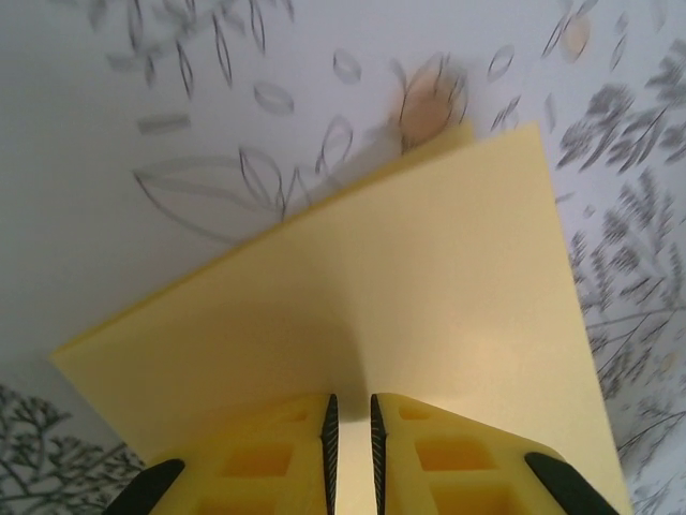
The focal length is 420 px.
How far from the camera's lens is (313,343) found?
0.285ft

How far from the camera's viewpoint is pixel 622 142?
0.123m

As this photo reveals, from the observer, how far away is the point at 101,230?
0.067 m

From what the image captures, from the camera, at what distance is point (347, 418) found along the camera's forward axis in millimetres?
97

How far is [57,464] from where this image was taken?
0.241 feet

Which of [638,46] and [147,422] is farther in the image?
[638,46]

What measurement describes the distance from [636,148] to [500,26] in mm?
68

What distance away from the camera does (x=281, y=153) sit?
0.077m

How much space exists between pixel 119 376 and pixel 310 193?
0.048 metres

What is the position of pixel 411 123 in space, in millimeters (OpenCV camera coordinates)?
(14, -28, 88)

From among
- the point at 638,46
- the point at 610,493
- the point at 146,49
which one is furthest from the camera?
the point at 610,493

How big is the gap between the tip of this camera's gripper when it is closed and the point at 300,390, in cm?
1.4

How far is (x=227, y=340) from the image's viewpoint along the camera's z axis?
0.259 ft

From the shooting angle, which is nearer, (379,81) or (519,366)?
(379,81)

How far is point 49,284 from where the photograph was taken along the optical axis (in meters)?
0.065

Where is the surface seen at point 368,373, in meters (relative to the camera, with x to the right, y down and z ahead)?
(0.005, 0.026, 0.095)

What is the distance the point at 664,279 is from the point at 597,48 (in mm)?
97

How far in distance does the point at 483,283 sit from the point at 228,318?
0.207ft

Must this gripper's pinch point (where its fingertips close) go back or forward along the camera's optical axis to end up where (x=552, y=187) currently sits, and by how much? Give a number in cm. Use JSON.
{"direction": "forward", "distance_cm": 2.0}

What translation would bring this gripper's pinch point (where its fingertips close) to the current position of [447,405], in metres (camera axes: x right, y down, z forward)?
(0.025, 0.005, 0.018)

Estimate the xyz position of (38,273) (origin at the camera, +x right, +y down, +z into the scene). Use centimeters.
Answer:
(-4.8, 0.2, 6.4)

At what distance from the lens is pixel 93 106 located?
2.44 inches

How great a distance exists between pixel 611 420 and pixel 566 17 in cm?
15.2

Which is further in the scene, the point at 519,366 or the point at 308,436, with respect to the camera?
the point at 519,366

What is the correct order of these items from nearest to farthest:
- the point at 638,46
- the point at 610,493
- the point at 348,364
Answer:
the point at 348,364 → the point at 638,46 → the point at 610,493

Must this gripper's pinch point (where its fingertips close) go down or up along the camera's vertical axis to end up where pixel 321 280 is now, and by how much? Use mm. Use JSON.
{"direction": "up", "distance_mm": 30}

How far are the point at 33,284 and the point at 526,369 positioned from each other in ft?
0.411
